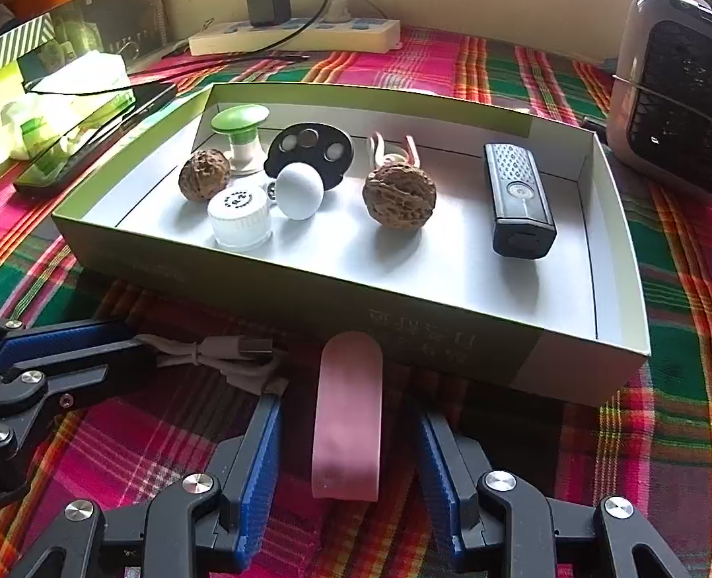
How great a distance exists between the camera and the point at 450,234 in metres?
0.179

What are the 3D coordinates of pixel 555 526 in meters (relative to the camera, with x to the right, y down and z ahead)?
(0.041, 0.048, 0.065)

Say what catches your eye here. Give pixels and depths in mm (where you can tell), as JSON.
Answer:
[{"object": "small heater", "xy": [691, 105]}, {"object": "power strip", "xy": [351, 38], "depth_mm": 366}, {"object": "bundled grey cable", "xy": [228, 359]}, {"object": "open green box", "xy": [281, 296], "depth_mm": 131}]

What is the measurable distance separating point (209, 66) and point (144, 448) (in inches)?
14.38

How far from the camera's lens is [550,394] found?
0.123 meters

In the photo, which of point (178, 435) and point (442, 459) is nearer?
point (442, 459)

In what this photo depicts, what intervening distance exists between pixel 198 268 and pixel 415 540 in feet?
0.370

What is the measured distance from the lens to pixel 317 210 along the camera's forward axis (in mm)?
192

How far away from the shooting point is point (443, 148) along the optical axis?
0.735 ft

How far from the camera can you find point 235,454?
0.087m

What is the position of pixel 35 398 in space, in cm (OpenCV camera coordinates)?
(-8.7, 2.9, 8.2)

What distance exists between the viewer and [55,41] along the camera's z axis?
366mm

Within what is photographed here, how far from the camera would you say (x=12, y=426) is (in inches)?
2.77

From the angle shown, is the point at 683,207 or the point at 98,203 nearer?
the point at 98,203

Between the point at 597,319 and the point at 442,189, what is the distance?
10.1 cm

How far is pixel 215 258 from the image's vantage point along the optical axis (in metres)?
0.126

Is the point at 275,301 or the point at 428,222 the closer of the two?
the point at 275,301
